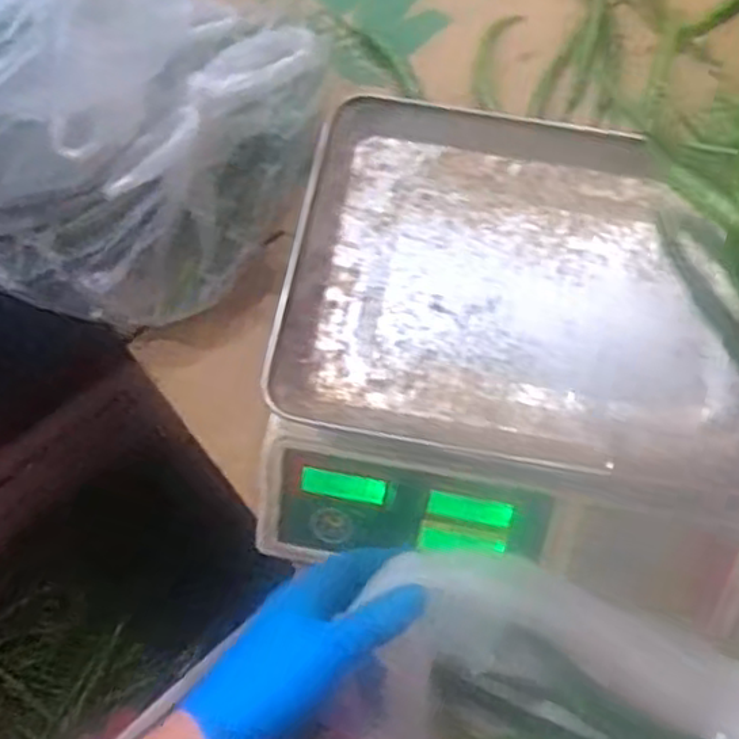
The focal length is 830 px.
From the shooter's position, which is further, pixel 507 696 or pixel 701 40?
pixel 701 40

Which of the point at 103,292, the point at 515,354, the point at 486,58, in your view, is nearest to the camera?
the point at 515,354

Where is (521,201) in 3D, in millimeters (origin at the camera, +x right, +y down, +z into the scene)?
(105, -113, 566)

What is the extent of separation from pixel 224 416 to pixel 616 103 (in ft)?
1.367

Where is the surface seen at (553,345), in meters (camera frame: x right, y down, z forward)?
(0.119, -0.014, 0.525)

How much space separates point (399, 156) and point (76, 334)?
71.5 cm

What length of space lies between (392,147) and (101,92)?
0.625ft

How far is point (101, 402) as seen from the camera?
1267 millimetres

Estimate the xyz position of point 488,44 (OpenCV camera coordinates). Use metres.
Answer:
(0.103, -0.272, 0.709)

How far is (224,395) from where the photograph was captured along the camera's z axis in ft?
2.083

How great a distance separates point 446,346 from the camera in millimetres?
530

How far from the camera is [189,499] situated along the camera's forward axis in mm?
1411

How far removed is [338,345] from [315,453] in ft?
0.240

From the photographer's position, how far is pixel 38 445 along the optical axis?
4.132ft

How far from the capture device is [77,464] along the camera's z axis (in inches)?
52.00

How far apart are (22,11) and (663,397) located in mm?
439

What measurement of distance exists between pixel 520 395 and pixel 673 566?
0.152m

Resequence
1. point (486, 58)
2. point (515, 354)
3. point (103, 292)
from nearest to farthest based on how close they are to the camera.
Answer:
point (515, 354) < point (103, 292) < point (486, 58)

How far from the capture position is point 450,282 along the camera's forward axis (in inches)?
21.45

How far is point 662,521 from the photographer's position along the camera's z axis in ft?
1.703

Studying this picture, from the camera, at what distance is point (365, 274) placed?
546 millimetres

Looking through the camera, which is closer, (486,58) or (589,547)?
(589,547)
